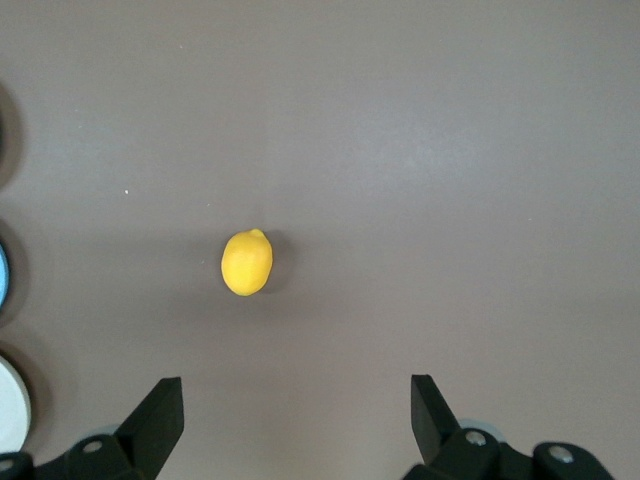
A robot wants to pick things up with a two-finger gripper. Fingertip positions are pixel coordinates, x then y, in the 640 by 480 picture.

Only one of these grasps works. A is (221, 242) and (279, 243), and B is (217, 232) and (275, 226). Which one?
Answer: A

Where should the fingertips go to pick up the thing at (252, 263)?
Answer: [[218, 261], [280, 262]]

